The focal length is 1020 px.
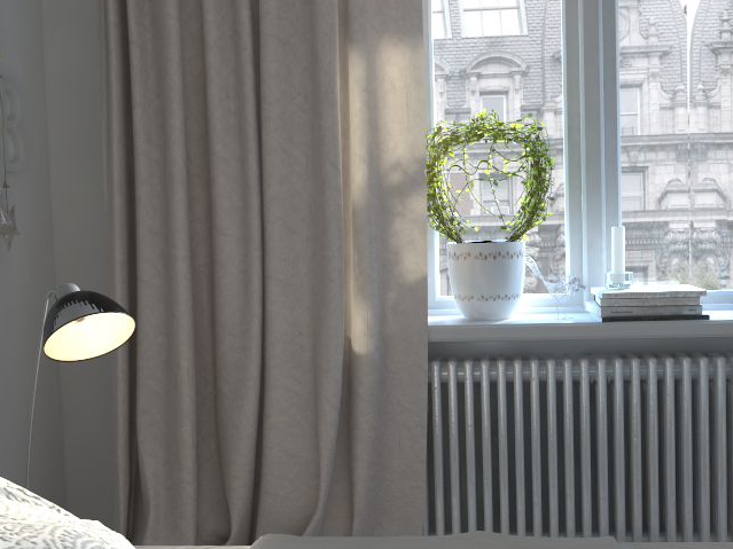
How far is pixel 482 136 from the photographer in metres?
2.76

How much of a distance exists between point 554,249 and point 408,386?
0.61m

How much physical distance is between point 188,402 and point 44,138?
0.92 meters

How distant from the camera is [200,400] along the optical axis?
2.68 m

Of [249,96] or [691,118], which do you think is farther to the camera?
[691,118]

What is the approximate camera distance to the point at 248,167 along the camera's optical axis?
8.51ft

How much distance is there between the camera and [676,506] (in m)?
2.76

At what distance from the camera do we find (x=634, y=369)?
261cm

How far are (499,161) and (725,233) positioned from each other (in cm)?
66

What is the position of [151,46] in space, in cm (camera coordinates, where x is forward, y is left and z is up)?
(265, 55, 59)

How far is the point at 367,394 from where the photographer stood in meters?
2.58

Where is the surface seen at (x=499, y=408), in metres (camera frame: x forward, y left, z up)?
(2.67, -0.35, -0.35)

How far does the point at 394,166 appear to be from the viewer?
260cm

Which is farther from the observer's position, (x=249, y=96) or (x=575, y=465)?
(x=575, y=465)

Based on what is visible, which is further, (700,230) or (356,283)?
(700,230)

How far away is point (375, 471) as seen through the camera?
2.62 metres

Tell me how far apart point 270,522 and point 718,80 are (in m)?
1.71

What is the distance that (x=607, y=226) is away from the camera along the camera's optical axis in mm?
2841

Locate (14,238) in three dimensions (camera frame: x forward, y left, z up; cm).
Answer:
(273, 93, 9)

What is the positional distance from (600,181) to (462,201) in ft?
1.28

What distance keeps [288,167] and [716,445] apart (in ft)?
4.35
